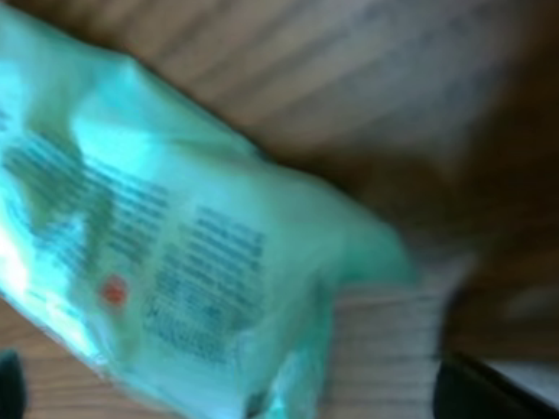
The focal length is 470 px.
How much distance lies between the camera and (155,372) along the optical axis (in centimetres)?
9.5

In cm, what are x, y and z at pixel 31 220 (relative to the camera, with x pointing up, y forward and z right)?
(-0.2, 9.4, -5.3)

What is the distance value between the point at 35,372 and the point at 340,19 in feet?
0.557

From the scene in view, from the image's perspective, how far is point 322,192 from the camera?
0.322ft

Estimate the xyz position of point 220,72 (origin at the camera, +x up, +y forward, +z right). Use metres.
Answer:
(0.030, 0.102, -0.013)

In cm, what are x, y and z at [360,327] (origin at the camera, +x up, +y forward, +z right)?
(-2.8, 11.4, 1.9)

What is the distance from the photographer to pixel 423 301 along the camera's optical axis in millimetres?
106

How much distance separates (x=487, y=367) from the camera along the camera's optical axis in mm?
87

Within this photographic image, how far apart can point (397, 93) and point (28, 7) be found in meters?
0.095

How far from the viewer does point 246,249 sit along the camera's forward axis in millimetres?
90

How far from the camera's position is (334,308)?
11.4cm

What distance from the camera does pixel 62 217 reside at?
9.6 centimetres

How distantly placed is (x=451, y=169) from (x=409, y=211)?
12 millimetres

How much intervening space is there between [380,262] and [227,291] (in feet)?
0.109

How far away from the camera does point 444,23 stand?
0.085 meters

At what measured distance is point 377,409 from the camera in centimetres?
12.1

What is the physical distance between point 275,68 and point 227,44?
0.039 ft
